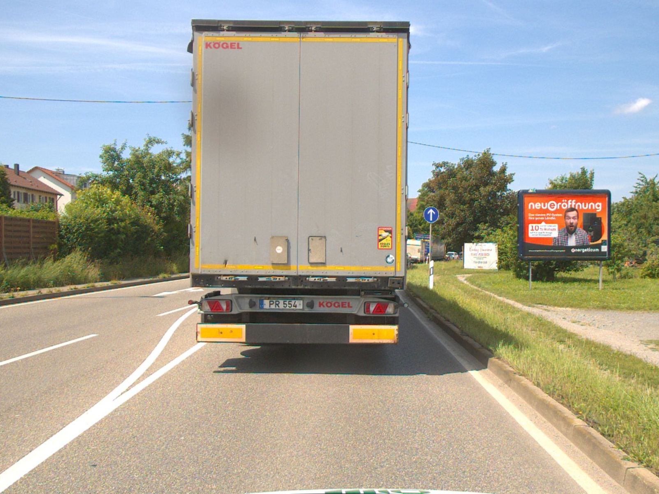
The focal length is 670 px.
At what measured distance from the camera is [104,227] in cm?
2422

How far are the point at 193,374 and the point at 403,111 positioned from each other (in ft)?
12.5

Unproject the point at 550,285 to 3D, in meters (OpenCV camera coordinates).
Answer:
(9.93, 1.65, 29.70)

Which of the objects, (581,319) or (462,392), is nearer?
(462,392)

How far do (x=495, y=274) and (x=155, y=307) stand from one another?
26815 mm

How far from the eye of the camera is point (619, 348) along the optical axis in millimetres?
11918

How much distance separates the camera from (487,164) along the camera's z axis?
166 feet

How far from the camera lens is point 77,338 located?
10.7m

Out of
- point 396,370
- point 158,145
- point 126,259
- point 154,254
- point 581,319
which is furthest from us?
point 158,145

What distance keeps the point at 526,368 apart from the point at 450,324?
4.82 meters

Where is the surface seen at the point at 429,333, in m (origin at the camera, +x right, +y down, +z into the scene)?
(1.78, 1.46, 11.82)

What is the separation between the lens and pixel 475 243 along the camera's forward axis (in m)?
47.3

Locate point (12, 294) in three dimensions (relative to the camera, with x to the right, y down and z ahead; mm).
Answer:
(-7657, 1107, 16226)

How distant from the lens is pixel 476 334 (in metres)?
10.2

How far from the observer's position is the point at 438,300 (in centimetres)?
1666

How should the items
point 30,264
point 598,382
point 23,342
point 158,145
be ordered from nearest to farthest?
point 598,382
point 23,342
point 30,264
point 158,145

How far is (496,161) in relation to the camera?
174ft

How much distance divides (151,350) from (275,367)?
2.34 meters

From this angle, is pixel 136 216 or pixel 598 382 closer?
pixel 598 382

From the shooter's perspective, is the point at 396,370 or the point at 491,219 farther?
the point at 491,219

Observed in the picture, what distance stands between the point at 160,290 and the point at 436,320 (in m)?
10.7

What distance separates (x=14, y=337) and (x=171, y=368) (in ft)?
12.5

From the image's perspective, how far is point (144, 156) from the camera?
111 feet
